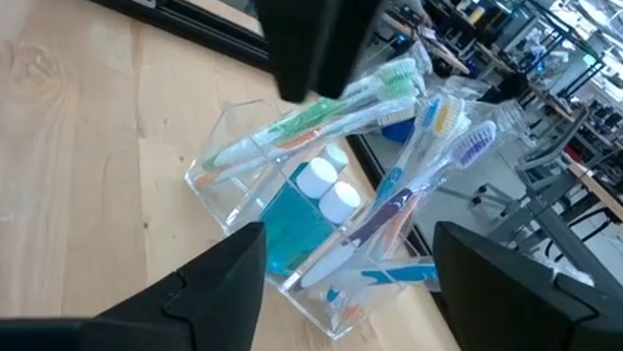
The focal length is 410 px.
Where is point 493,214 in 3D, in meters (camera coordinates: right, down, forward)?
(1.580, 0.334, 3.479)

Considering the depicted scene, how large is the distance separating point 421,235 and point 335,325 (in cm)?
19.6

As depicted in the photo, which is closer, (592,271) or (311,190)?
(311,190)

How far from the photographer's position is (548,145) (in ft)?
10.894

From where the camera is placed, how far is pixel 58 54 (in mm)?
347

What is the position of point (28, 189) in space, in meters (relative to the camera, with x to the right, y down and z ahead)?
(-0.176, 0.008, 0.247)

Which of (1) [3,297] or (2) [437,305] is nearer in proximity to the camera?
(1) [3,297]

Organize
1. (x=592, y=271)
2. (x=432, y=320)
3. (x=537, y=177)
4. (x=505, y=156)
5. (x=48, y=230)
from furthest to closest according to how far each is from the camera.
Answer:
(x=505, y=156), (x=537, y=177), (x=592, y=271), (x=432, y=320), (x=48, y=230)

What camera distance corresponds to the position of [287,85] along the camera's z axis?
163mm

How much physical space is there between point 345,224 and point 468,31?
5.549m

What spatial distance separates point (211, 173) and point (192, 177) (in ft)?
0.062

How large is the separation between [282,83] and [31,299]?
174 mm

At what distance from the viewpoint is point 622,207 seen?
81.69 inches

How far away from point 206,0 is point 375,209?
1.639ft

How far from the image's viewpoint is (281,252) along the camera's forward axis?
302 millimetres

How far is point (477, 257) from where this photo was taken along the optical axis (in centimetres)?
8.2

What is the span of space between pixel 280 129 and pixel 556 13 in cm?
615.8

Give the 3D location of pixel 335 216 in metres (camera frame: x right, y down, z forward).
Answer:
(0.016, 0.028, 0.276)

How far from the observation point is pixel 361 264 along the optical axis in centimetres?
28.4

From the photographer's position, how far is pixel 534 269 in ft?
0.249

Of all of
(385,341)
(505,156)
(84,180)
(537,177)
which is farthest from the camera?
(505,156)

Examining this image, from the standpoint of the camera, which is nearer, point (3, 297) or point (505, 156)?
point (3, 297)

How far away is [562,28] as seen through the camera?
5.133 meters
